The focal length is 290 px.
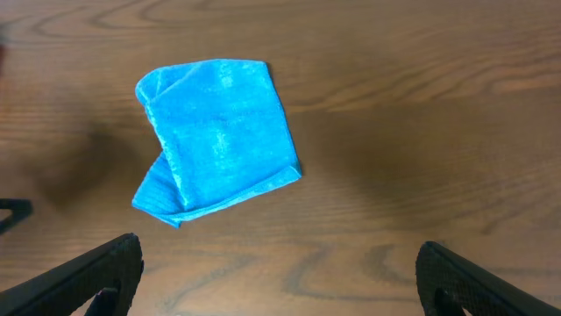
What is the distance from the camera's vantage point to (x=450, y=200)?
329 millimetres

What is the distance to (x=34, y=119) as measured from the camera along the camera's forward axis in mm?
435

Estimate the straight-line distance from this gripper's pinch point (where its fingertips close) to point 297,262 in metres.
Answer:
0.241

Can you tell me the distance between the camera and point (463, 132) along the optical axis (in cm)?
36.0

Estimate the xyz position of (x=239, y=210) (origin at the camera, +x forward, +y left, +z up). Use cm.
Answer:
(34.9, 4.7, -6.5)

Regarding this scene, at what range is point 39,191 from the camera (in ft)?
1.266

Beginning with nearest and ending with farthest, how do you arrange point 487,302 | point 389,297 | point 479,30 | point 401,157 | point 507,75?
1. point 487,302
2. point 389,297
3. point 401,157
4. point 507,75
5. point 479,30

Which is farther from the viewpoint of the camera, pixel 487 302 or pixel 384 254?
pixel 384 254

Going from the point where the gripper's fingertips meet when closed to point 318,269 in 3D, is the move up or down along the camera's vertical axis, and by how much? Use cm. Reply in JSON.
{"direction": "down", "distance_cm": 8.9}

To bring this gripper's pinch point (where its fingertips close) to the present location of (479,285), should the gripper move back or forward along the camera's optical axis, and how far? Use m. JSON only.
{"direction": "back", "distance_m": 0.027}

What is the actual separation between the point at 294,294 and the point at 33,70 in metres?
0.549

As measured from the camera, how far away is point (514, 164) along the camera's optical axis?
33.8 centimetres

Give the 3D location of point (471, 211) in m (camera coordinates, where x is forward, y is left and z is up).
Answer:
(0.322, -0.221, -0.063)

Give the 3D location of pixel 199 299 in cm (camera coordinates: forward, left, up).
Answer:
(31.4, 8.7, -15.9)

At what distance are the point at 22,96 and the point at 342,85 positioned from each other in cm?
50.8

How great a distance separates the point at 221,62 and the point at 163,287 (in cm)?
30.8

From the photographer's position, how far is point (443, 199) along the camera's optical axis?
33.0 centimetres

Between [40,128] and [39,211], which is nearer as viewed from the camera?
[39,211]

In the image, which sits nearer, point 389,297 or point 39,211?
point 389,297

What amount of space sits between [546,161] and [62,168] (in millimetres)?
626

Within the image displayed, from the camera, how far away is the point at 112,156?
0.396m

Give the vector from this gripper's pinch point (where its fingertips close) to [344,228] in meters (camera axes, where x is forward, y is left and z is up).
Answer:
(0.234, -0.078, -0.048)

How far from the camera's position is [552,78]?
37.7cm

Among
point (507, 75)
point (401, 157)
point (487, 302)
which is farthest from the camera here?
point (507, 75)

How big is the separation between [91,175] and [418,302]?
0.431 meters

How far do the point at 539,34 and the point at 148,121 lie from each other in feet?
1.895

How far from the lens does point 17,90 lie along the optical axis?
0.461m
